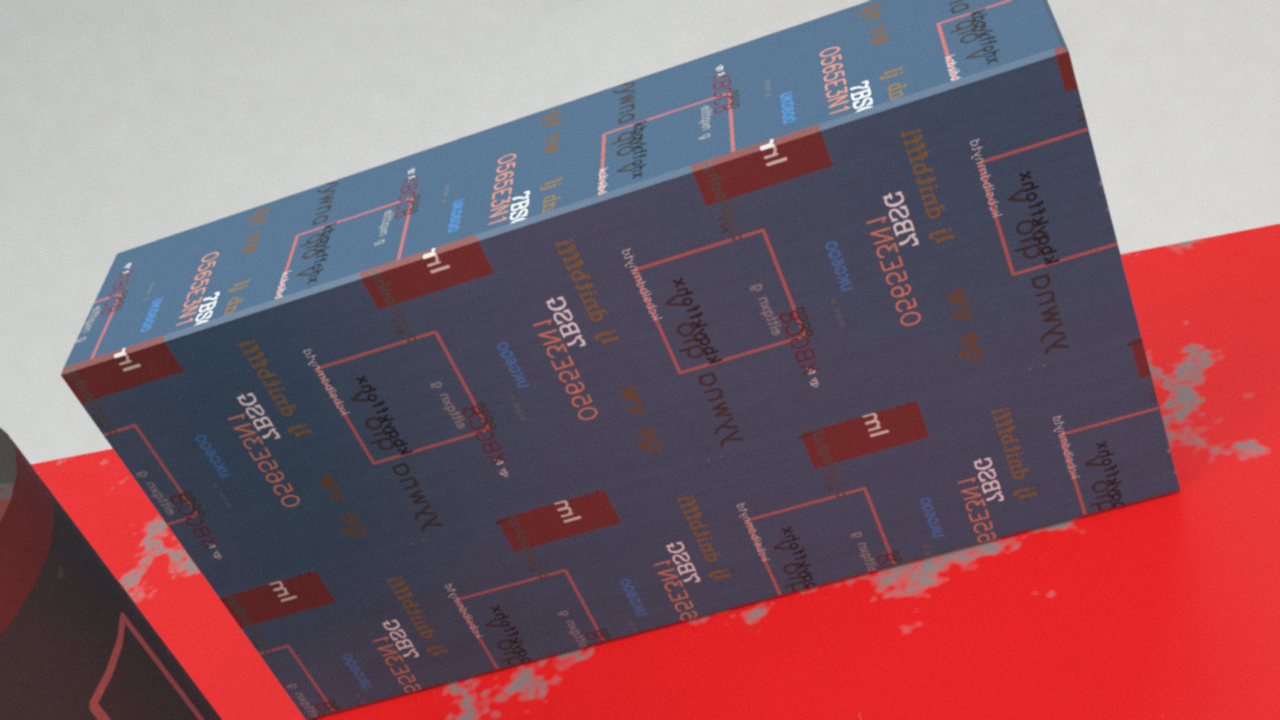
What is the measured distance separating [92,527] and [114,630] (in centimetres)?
20.1

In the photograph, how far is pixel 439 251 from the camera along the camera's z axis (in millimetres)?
278

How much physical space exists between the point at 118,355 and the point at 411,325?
5.0cm

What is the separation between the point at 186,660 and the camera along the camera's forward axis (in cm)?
37.3

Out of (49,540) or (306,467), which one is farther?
(306,467)

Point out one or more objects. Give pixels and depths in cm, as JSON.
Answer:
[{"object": "box", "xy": [641, 354], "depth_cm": 28.9}]

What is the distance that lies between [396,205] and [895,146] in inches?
3.39

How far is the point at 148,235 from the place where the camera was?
2.111 m

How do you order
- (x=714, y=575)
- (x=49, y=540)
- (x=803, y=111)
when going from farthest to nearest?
(x=714, y=575), (x=803, y=111), (x=49, y=540)

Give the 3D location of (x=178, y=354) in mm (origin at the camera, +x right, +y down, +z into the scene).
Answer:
(-77, -1, 290)

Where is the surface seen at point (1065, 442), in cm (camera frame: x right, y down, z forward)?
(7.3, 1.4, 30.0)

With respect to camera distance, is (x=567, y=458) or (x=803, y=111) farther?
(x=567, y=458)

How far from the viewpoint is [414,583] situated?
32.1 cm

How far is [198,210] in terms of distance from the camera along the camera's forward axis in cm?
211.5

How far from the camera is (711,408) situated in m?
0.296

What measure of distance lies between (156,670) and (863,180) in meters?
0.128

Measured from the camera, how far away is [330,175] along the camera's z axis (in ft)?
6.743

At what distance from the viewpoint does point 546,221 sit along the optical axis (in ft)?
0.900
